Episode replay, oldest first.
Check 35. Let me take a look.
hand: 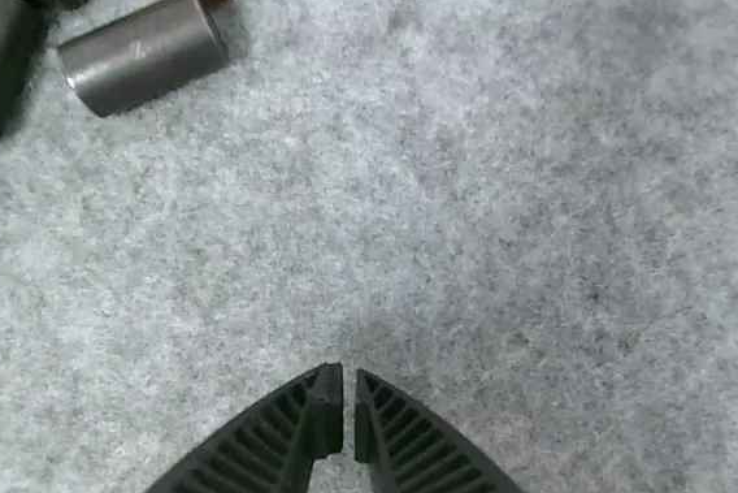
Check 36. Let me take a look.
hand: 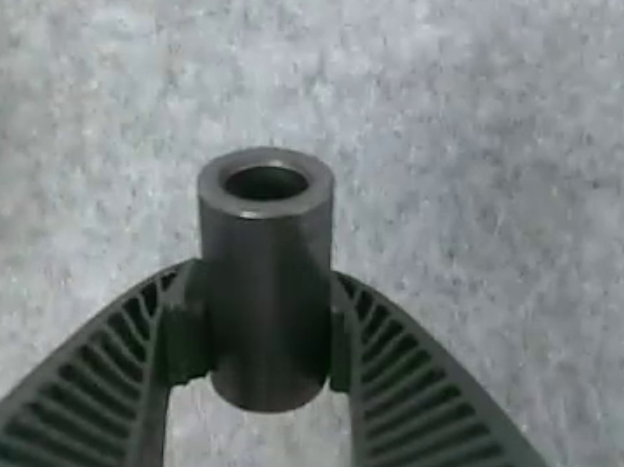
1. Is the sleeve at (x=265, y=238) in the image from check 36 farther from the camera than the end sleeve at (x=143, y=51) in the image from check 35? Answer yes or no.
No
